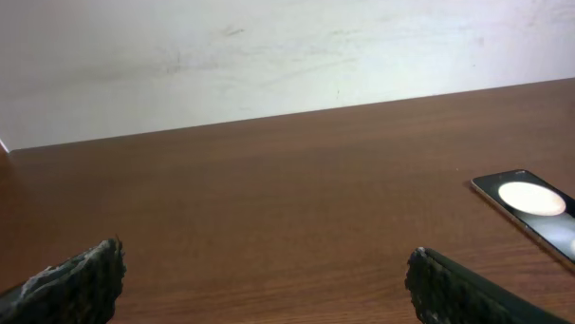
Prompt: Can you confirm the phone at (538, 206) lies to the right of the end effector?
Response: yes

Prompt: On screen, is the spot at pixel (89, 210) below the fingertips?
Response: no

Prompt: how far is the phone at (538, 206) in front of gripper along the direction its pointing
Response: 19.3 cm

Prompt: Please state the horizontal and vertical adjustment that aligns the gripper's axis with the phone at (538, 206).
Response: right by 27.9 cm, then down by 11.8 cm

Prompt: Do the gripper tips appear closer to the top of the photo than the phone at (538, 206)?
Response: no

